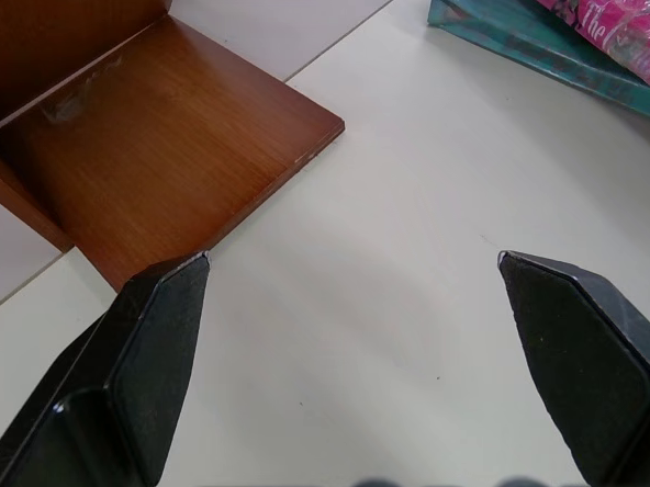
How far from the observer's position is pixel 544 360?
8.4 centimetres

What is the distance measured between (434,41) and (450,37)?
1.4 centimetres

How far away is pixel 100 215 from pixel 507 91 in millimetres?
280

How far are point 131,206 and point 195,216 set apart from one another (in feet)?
0.13

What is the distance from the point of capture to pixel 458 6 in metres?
0.30

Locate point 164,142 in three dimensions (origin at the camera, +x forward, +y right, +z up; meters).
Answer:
(0.267, -0.100, 0.063)

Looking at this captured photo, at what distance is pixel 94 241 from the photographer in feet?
0.77

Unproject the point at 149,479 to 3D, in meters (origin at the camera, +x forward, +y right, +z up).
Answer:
(0.068, -0.028, -0.038)

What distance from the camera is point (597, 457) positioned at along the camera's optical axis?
6.8 cm

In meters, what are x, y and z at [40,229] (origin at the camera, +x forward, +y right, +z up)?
(0.221, -0.148, 0.007)

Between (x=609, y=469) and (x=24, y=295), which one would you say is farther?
(x=24, y=295)

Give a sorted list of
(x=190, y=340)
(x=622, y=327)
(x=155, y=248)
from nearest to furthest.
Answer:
(x=622, y=327), (x=190, y=340), (x=155, y=248)

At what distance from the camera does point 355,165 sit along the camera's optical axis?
0.27m

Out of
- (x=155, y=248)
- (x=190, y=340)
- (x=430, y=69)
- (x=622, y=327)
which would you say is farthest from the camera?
(x=430, y=69)

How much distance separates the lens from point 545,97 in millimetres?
302

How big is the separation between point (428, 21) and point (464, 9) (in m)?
0.03

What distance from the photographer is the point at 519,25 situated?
0.29 metres

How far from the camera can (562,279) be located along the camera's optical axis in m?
0.08

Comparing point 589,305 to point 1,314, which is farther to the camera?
point 1,314

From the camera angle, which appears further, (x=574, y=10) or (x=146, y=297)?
(x=574, y=10)

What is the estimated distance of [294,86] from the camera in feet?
1.02

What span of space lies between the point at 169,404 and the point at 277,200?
0.628 ft
